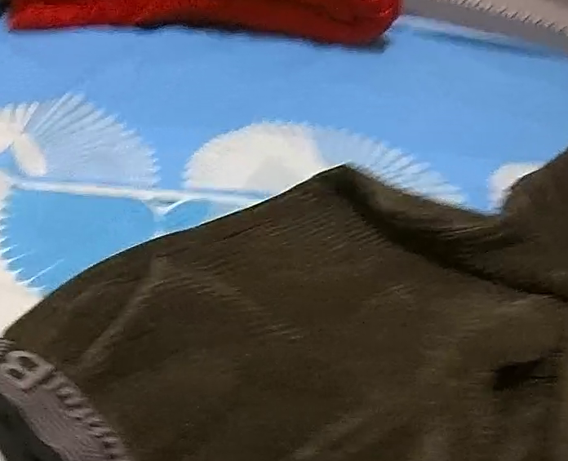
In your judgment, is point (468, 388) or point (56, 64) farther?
point (56, 64)

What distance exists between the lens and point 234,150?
582 millimetres

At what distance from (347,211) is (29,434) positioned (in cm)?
32.5

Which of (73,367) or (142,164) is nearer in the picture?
(73,367)

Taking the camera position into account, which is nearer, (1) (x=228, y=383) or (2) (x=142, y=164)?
(1) (x=228, y=383)

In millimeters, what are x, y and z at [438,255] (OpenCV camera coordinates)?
(123, 18, 476)

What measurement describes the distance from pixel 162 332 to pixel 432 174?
363 mm

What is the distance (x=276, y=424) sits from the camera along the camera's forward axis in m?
0.32

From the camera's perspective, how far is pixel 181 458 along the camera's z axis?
0.30 metres

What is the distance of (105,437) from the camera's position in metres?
0.29

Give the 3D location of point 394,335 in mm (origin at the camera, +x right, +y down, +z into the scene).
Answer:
(73, 68, 391)

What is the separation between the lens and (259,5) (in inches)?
32.91

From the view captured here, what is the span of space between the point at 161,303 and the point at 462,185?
0.36 meters

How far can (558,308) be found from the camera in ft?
1.44

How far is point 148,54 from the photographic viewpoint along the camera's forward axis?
75.2 centimetres

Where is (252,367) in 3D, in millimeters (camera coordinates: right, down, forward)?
(-18, 80, 349)

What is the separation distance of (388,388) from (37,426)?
0.655ft

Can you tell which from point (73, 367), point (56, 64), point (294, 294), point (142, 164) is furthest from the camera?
point (56, 64)

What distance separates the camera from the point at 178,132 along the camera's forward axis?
1.947ft

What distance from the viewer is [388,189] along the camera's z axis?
1.682 feet

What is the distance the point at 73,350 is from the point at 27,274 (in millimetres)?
109

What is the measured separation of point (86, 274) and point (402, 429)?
21.8cm

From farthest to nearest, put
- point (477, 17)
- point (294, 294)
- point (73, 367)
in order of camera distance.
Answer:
point (477, 17) > point (294, 294) > point (73, 367)
